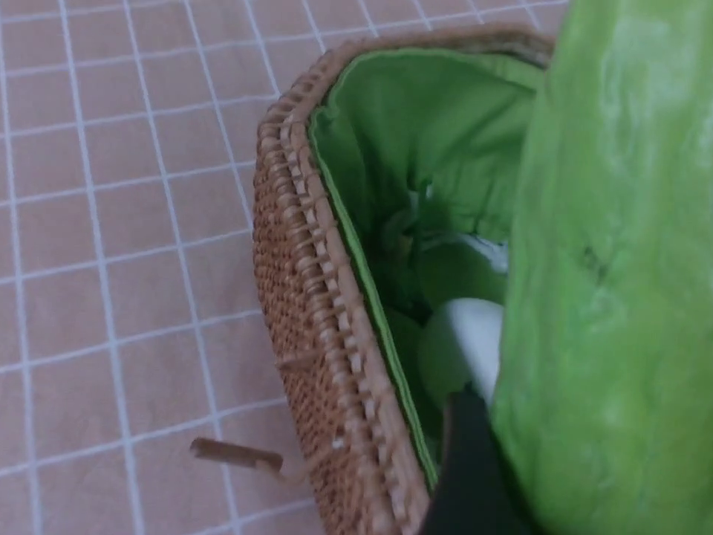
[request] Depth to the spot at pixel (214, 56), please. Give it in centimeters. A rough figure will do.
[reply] Approx. 48 centimeters.
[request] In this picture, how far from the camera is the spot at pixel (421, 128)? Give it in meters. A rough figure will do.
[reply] Approx. 0.32 meters.
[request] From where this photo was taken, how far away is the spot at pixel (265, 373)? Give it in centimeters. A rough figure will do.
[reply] Approx. 36 centimeters.
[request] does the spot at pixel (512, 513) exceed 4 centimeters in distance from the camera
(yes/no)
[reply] Yes.
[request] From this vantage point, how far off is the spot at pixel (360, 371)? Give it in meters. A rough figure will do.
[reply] Approx. 0.22 meters.
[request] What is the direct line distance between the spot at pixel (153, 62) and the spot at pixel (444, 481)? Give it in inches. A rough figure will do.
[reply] Approx. 17 inches.
